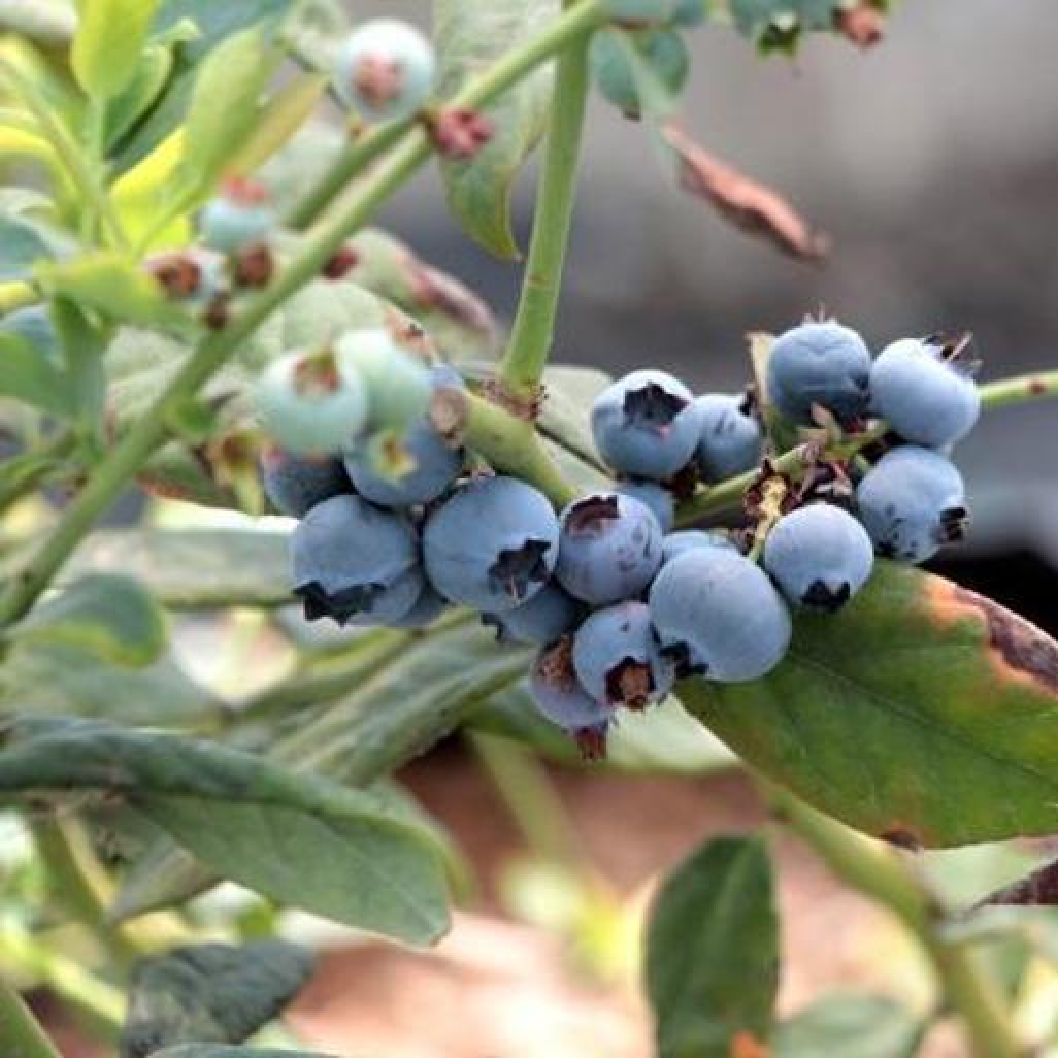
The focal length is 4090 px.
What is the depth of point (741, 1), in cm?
39.1
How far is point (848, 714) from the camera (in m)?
0.450
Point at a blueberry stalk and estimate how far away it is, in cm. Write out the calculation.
Pixel: (551, 221)
Edges: (522, 386), (584, 36)
Size in pixels = sqrt((584 - 522)^2 + (386 - 36)^2) = 355 px
True size: about 3.7 cm
Depth = focal length * true size / size in pixels = 4090 * 3.7 / 355 = 42.6 cm
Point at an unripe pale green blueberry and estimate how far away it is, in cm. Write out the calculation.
Pixel: (310, 403)
Edges: (258, 380), (364, 425)
Size in pixels = sqrt((364 - 258)^2 + (425 - 380)^2) = 115 px
True size: about 1.1 cm
Depth = focal length * true size / size in pixels = 4090 * 1.1 / 115 = 39.1 cm
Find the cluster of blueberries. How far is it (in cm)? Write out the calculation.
Pixel: (613, 537)
Edges: (285, 512), (960, 493)
Size in pixels = sqrt((960 - 285)^2 + (512 - 493)^2) = 675 px
True size: about 7.0 cm
Depth = focal length * true size / size in pixels = 4090 * 7.0 / 675 = 42.4 cm
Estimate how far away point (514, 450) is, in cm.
42.7
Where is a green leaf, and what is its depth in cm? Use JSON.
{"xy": [995, 747], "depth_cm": 44.3}
